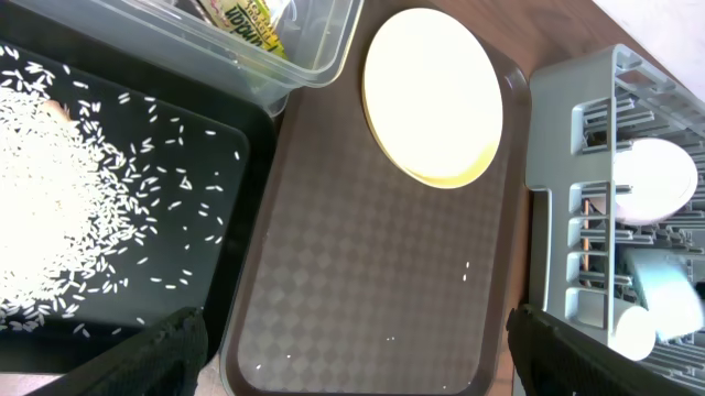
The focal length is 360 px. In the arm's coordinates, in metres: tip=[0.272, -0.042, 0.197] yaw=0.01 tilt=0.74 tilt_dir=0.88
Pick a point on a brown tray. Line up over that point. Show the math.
Brown tray: at (360, 319)
Where the gripper would land: (217, 262)
Gap right in the picture ~ 0.127 m
Gap up in the picture ~ -0.056 m
Picture right, in the arm's axes = (cos(yaw), sin(yaw)) = (cos(0.01), sin(0.01)) = (1.000, 0.010)
Picture up, in the arm's axes = (-sin(yaw), cos(yaw)) = (-0.010, 1.000)
Move = gap right * picture right + gap up * picture up = 0.127 * (1.000, 0.010) + (-0.056) * (-0.010, 1.000) = (0.128, -0.055) m
Target = tip + move = (0.272, -0.042) + (0.128, -0.055) = (0.400, -0.097) m
Length of the move = sqrt(0.128**2 + (-0.055)**2) = 0.139 m
Lined up before the move (within 0.02 m)? 0.139 >= 0.02, so no
